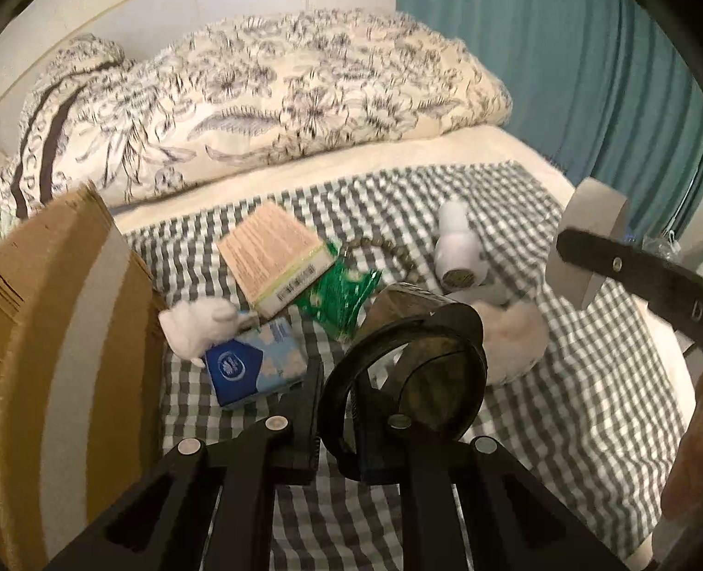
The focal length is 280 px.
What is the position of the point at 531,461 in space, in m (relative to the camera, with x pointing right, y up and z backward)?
(0.140, -0.131, -0.154)

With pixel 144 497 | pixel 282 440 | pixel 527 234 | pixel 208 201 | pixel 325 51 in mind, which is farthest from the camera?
pixel 325 51

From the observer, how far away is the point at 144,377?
159 mm

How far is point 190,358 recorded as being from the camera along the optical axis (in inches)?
7.77

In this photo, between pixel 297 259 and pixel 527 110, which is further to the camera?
pixel 527 110

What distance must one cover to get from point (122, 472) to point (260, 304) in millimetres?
159

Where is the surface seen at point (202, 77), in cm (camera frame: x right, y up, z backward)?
(-22.0, 32.5, -30.5)

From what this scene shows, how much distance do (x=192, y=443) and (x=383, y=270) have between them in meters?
0.23

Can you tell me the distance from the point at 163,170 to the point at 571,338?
1.776 ft

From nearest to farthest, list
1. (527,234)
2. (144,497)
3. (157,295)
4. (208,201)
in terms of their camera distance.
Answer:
(144,497), (157,295), (527,234), (208,201)

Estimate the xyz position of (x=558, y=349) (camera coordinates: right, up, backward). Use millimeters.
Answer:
(194, -57, -209)

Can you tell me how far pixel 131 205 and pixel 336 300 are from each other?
1.345 feet

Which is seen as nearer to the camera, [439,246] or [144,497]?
[144,497]

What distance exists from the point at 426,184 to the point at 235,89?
12.06 inches

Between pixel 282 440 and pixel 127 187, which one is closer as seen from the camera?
pixel 282 440

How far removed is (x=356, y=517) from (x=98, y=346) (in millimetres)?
195

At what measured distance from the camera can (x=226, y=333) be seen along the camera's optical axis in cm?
20.4

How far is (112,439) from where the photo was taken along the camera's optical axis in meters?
0.10

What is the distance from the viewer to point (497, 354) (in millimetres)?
157

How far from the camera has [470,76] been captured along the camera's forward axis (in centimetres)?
45.0

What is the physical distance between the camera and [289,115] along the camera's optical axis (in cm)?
35.3

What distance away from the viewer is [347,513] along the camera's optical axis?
14.0cm

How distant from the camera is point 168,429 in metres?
0.16
